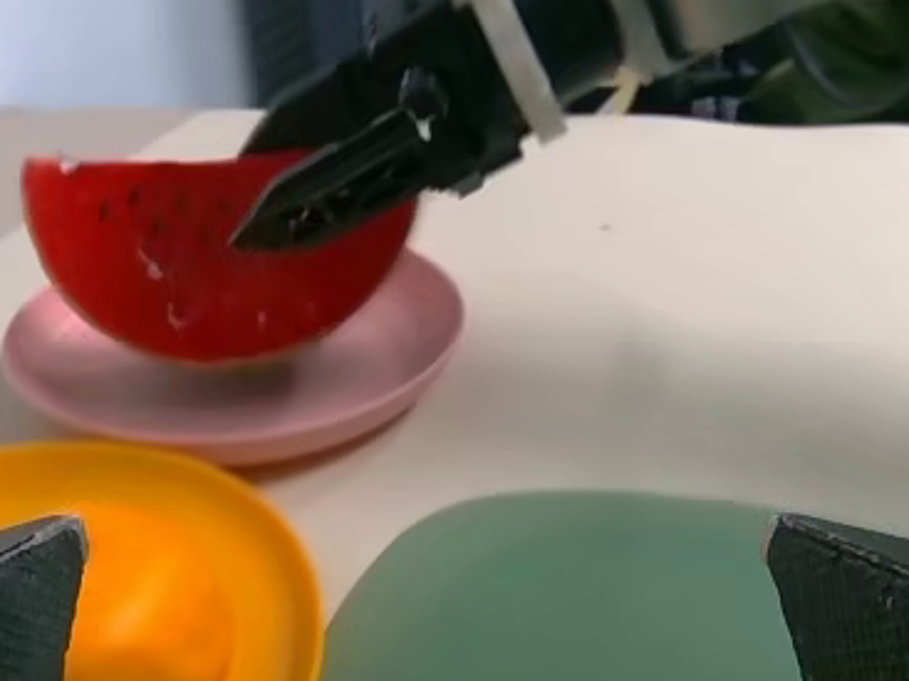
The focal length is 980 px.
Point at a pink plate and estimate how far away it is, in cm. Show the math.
Location: (268, 412)
Endpoints: (15, 389), (451, 347)
Span in the image = √((451 − 15)² + (389 − 347)²) = 438 px
Real span ≈ 17.1 cm
Distance from the camera = focal length × real span / span in the image = 980 × 17.1 / 438 = 38.3 cm
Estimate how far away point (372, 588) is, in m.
0.30
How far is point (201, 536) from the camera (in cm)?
31.7
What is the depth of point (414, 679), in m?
0.27
